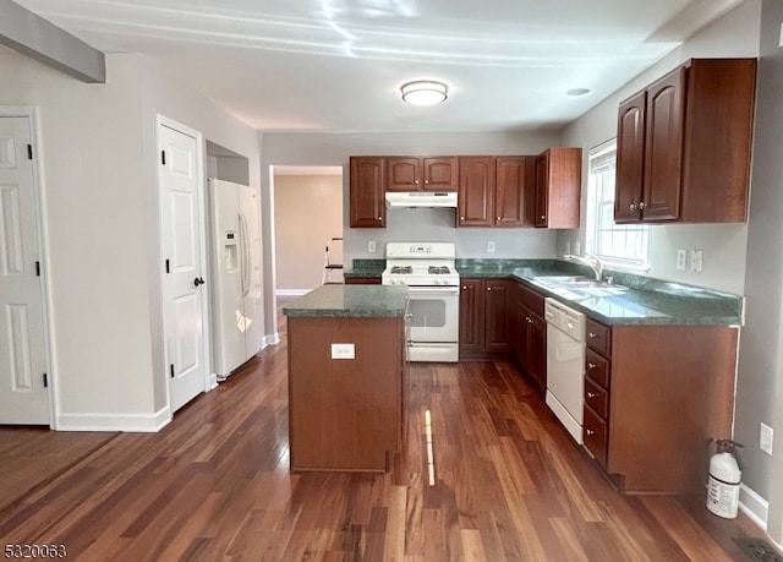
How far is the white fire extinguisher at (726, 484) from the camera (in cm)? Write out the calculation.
Opposite edges: (728, 439), (721, 518)
Real span ≈ 36.8 cm
Apparent span = √((728 - 721)² + (518 - 439)²) = 79 px
Focal length ≈ 450 px
Distance = focal length · real span / apparent span = 450 · 36.8 / 79 = 209.6 cm
